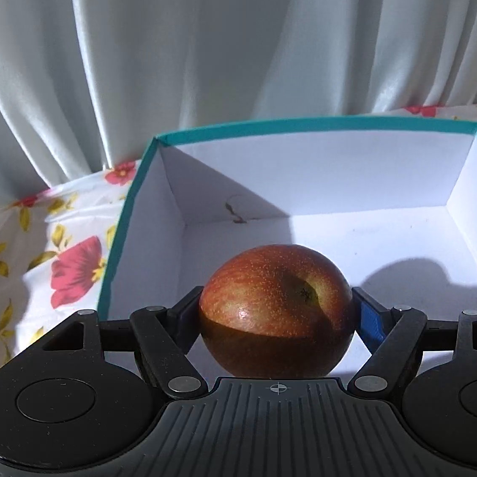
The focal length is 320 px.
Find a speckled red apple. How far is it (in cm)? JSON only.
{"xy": [277, 313], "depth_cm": 10.3}
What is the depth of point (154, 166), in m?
0.230
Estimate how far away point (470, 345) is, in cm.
6.9
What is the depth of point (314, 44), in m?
0.335
